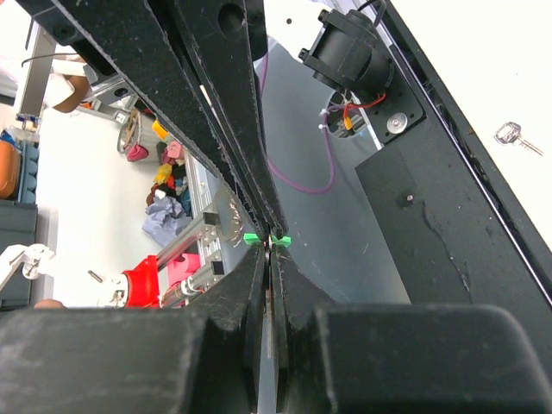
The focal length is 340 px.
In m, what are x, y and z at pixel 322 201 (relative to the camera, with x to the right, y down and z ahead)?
(0.078, -0.007, 0.558)

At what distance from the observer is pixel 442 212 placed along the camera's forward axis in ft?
1.346

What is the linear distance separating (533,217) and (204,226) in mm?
607

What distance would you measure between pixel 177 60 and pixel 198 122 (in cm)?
1.9

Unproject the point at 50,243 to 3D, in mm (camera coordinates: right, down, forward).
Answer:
(-1325, 224, 1990)

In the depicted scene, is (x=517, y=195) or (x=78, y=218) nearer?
(x=517, y=195)

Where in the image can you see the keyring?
[251, 238]

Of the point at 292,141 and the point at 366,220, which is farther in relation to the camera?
the point at 292,141

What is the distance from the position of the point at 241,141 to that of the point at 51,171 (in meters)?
2.559

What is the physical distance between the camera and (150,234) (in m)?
2.399

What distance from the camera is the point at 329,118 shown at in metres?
0.563

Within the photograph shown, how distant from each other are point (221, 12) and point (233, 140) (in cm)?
3.7

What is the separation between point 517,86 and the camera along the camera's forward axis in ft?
1.219

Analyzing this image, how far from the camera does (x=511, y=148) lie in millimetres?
367

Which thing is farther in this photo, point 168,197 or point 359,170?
point 168,197

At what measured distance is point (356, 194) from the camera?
0.509m

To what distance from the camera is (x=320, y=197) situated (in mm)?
563

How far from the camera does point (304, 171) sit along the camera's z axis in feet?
1.961
